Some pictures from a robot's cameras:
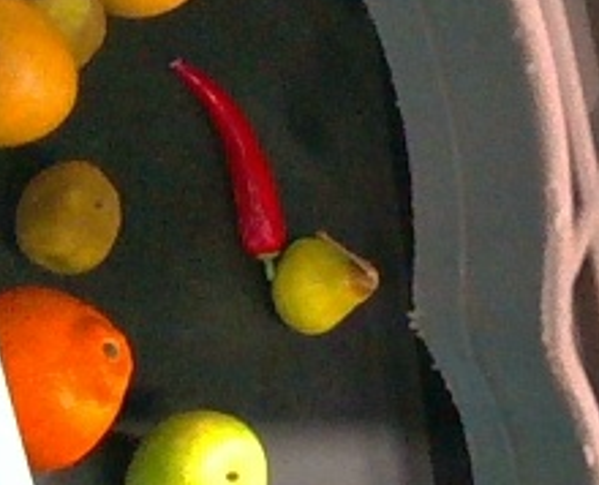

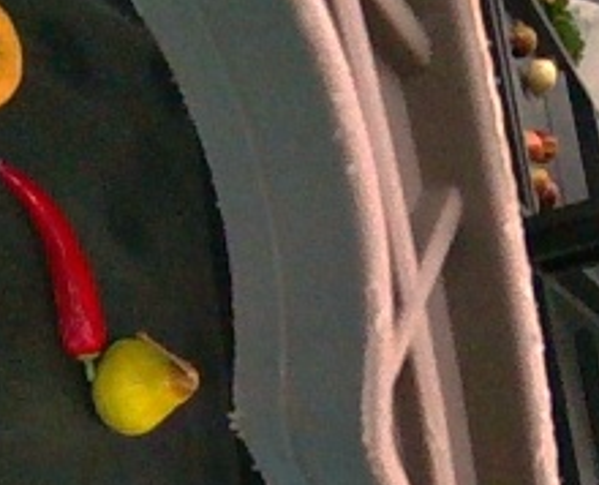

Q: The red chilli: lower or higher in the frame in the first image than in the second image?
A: higher
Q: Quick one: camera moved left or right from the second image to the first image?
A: left
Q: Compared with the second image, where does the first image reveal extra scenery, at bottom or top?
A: bottom
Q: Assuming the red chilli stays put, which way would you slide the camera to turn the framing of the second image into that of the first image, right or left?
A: left
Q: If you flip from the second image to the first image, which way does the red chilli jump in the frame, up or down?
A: up
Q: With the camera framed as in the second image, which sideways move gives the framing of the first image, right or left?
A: left
